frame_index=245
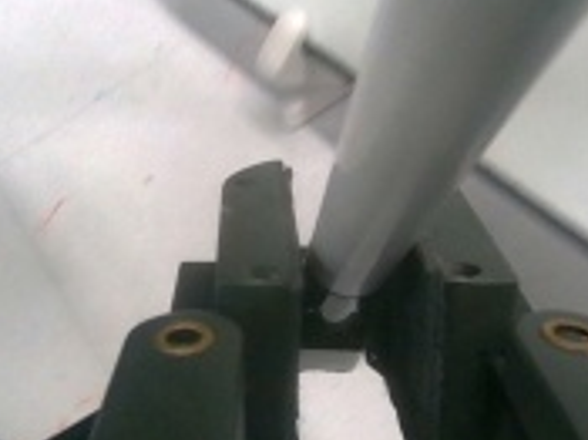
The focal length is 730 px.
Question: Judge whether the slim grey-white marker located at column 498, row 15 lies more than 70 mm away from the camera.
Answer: No.

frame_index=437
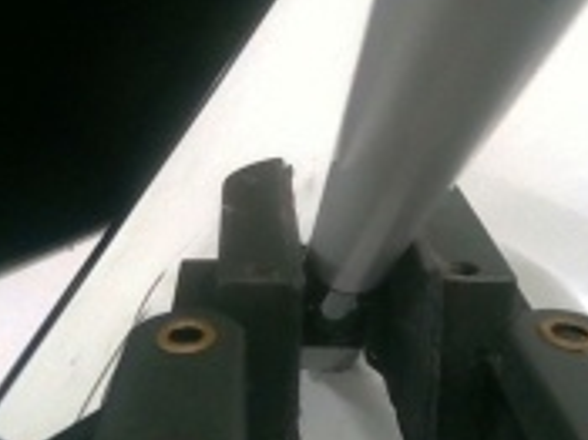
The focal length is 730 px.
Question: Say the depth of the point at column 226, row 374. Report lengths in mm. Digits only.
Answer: 67

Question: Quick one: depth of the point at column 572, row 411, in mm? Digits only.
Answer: 62

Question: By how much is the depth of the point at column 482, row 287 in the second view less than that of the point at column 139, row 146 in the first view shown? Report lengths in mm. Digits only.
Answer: 184

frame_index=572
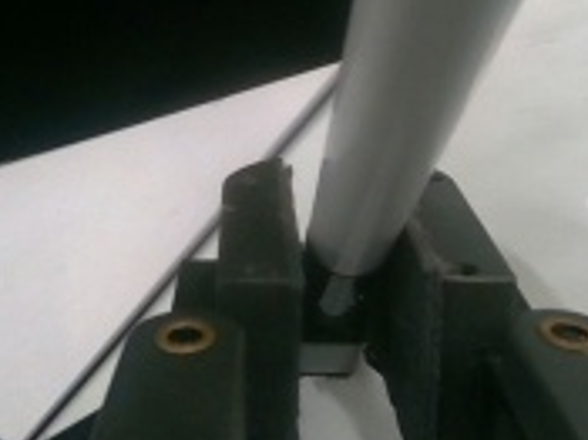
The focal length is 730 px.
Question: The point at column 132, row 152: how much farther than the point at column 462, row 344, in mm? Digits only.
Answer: 276

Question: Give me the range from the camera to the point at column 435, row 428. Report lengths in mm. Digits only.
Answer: 81

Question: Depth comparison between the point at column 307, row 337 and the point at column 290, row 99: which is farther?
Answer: point at column 290, row 99

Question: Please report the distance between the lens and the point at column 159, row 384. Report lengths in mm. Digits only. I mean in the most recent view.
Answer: 66

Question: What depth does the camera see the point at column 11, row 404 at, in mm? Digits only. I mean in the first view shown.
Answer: 209

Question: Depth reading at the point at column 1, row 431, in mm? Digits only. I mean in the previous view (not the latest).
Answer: 169

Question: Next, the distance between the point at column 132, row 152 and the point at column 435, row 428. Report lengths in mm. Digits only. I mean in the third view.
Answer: 294

